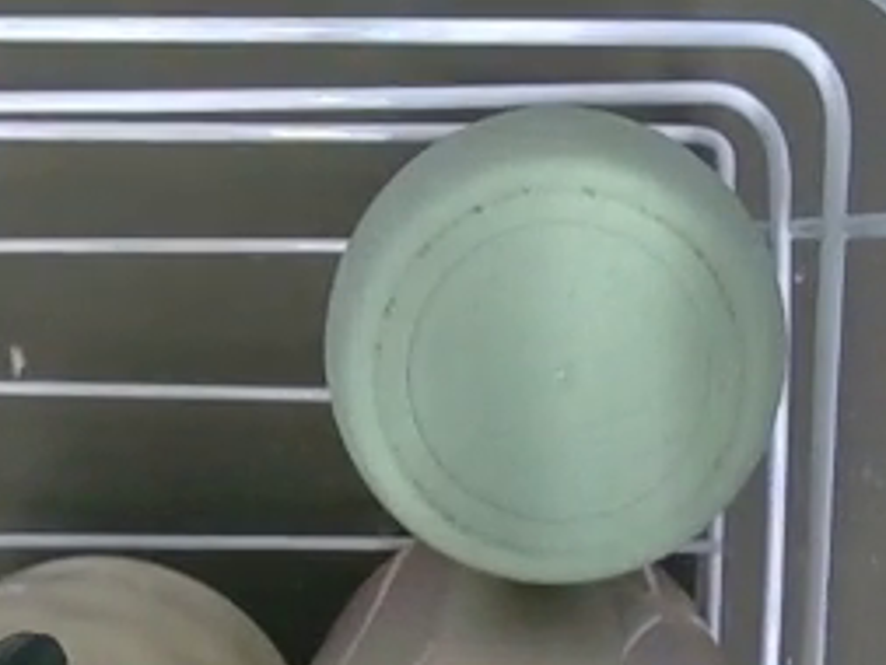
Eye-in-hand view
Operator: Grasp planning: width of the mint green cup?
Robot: About 5.6 cm.
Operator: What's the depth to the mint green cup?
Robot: About 16.4 cm.
